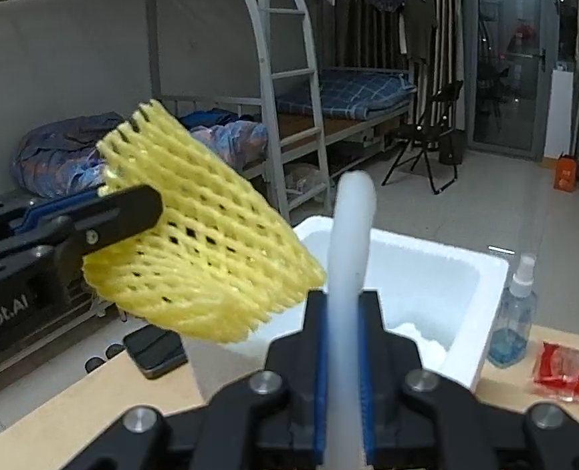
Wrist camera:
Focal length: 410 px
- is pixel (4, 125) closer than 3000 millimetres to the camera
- yep
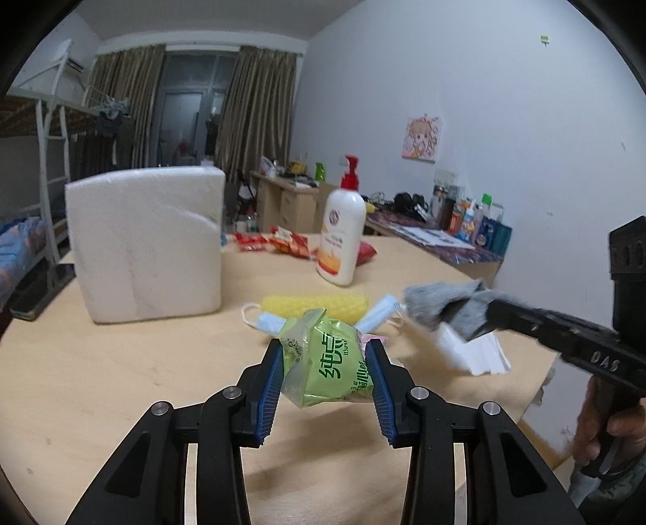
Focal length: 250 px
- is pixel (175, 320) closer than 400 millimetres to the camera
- yep
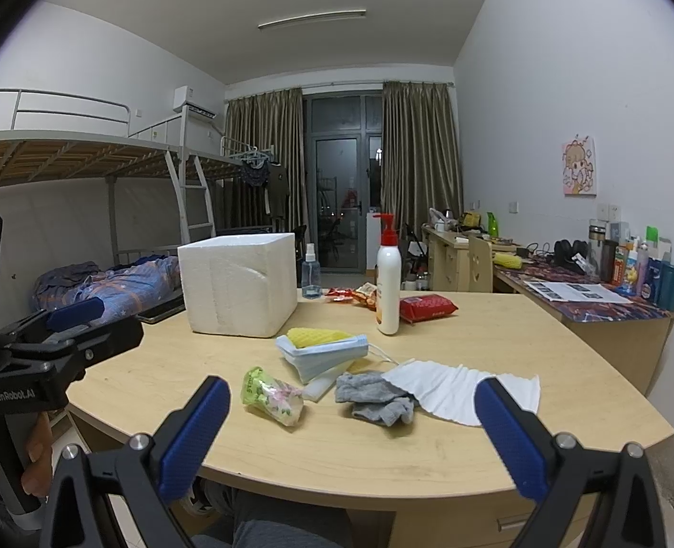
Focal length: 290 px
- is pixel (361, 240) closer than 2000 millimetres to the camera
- nope
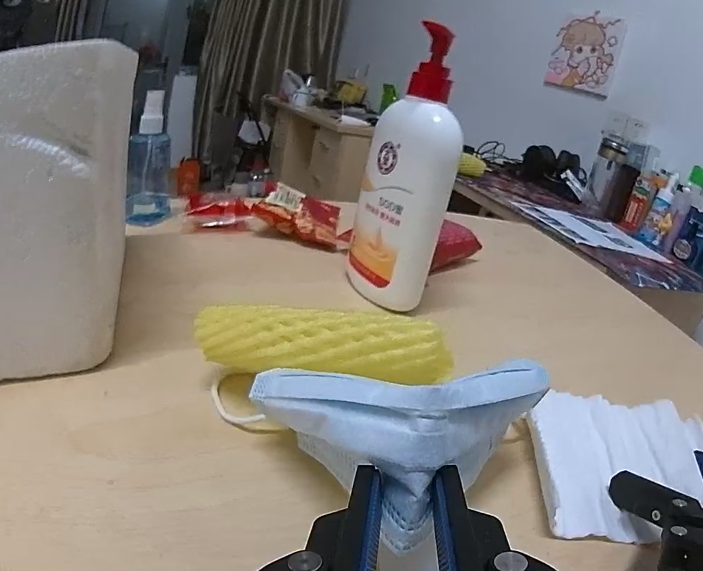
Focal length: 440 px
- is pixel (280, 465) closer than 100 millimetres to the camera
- nope
